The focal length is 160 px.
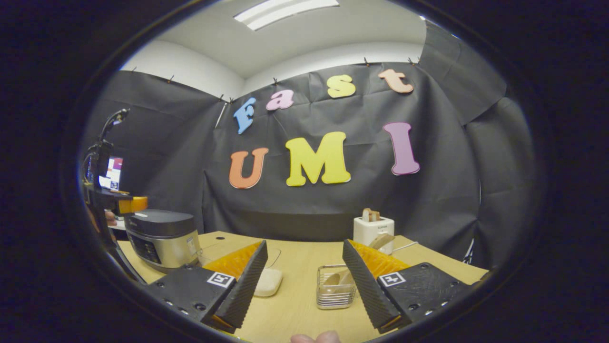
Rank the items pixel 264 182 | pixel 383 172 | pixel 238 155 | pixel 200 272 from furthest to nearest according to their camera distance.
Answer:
pixel 238 155, pixel 264 182, pixel 383 172, pixel 200 272

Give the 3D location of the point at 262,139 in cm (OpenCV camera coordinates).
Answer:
(-28.1, -37.3, 103.4)

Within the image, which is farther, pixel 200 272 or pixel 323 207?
pixel 323 207

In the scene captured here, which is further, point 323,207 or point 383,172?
point 323,207

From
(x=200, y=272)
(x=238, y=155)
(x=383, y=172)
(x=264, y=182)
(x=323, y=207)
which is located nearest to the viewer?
(x=200, y=272)

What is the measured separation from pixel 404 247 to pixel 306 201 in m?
0.555

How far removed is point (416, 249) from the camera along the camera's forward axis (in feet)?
1.550

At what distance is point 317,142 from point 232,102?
46.67 inches

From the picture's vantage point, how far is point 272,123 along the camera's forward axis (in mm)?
1028

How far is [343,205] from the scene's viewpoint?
748 millimetres

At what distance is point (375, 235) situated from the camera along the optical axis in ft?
1.609

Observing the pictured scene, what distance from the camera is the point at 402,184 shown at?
651 mm

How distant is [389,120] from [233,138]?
1.143 meters

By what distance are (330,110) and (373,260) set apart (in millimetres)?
965

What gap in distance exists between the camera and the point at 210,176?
1087 millimetres

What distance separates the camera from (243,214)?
0.956 metres

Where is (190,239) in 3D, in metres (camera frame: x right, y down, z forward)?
(-0.316, 0.170, 0.330)

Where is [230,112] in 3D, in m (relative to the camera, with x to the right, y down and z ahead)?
(-0.705, -0.823, 1.265)

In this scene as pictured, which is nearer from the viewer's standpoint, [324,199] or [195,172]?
[324,199]

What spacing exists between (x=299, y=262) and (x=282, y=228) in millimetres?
361

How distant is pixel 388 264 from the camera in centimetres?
8.7

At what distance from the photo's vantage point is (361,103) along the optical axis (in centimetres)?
77.4

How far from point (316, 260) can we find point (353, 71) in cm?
136.5
